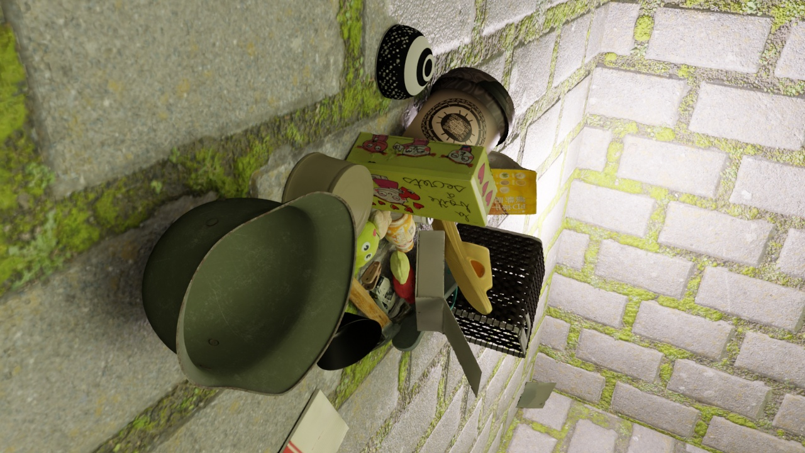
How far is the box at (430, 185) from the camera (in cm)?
91.0
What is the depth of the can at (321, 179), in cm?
83.3
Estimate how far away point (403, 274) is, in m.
1.15
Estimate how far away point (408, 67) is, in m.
0.92
